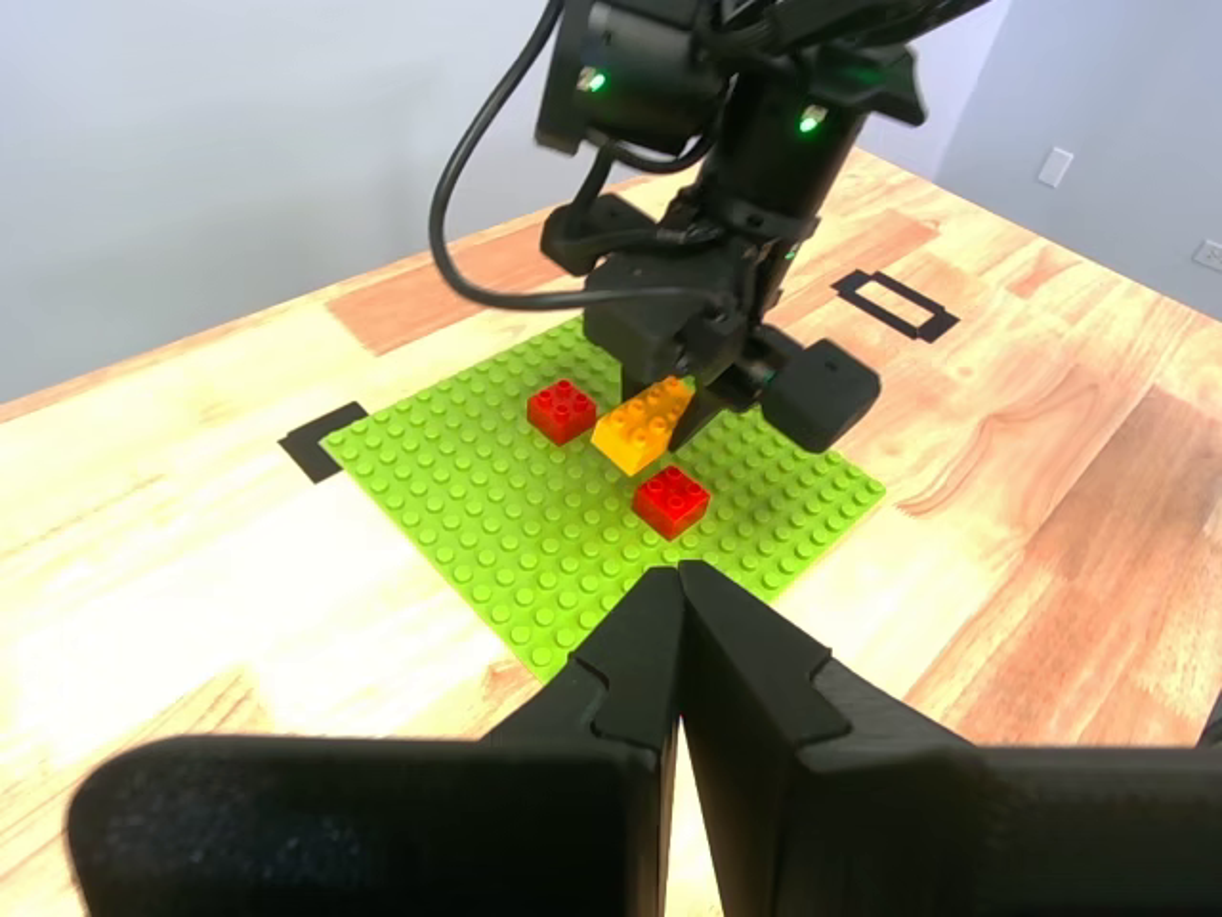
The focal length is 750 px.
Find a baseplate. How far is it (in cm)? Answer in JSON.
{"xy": [524, 520], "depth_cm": 43.1}
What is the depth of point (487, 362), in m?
0.525
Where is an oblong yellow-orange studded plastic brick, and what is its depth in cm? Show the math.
Position in the image: (634, 434)
Edge pixels: (627, 402), (667, 442)
Size in the image = √((667 - 627)² + (442 - 402)²) = 57 px
Actual size ≈ 3.3 cm
Distance = focal length · actual size / size in the image = 750 · 3.3 / 57 = 43.4 cm
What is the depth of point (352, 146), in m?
1.085
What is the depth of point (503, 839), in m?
0.036
